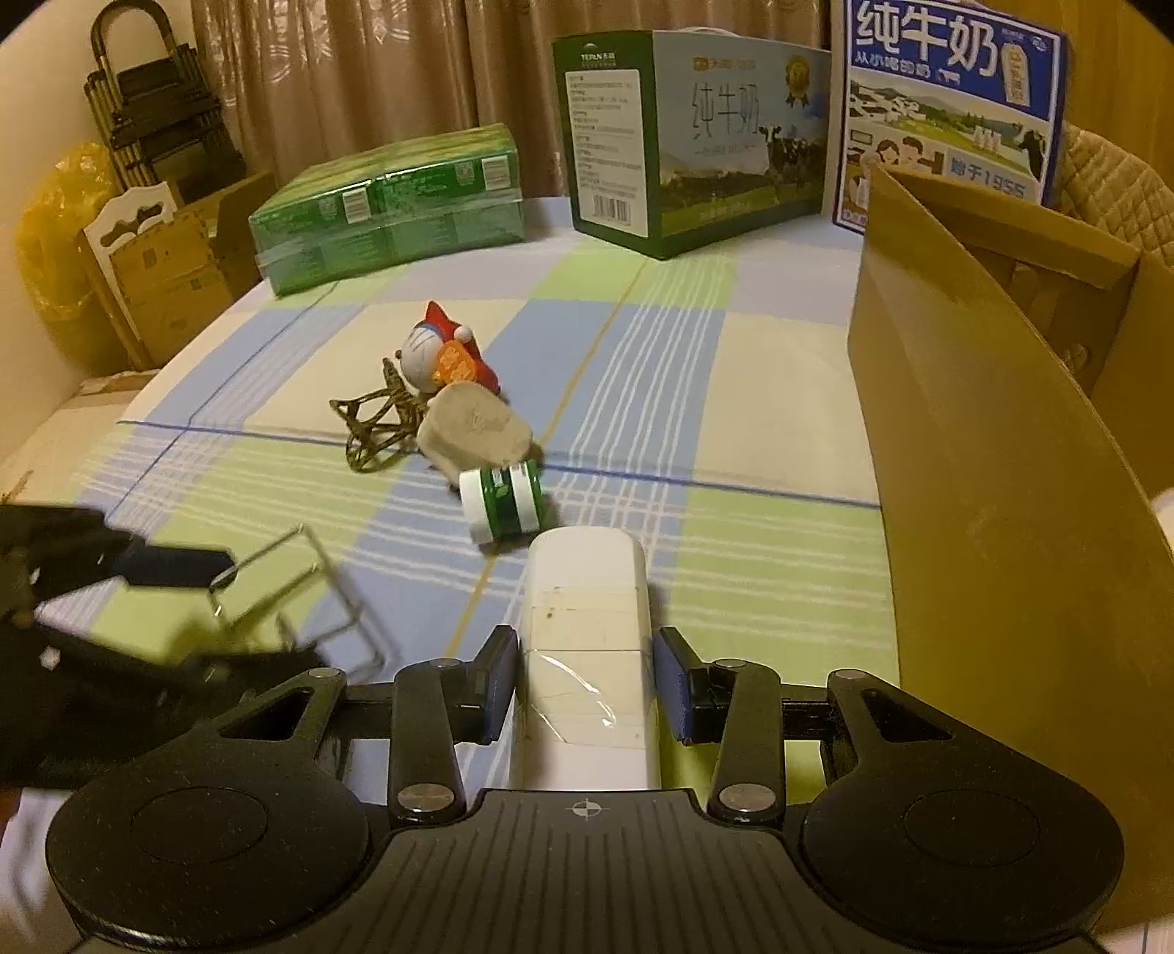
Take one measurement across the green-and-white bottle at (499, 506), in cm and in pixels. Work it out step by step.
True size ≈ 3.2 cm
Endpoints: (464, 512), (543, 500)
Size in pixels = √((543 - 464)² + (512 - 500)²) = 80 px
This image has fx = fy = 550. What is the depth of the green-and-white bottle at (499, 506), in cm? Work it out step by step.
Distance = focal length · true size / size in pixels = 550 · 3.2 / 80 = 22.0 cm
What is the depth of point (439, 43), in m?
1.032
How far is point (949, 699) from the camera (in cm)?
12.6
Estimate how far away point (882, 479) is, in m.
0.230
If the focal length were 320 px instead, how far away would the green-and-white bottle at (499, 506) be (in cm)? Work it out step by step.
Distance = focal length · true size / size in pixels = 320 · 3.2 / 80 = 12.8 cm
